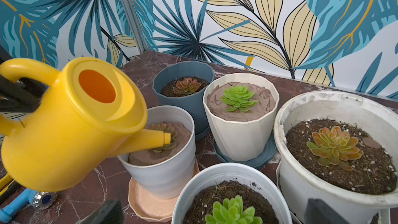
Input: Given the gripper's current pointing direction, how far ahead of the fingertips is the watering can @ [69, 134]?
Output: Roughly 8.4 cm ahead of the tips.
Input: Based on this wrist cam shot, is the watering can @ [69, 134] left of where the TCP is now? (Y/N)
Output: Y.
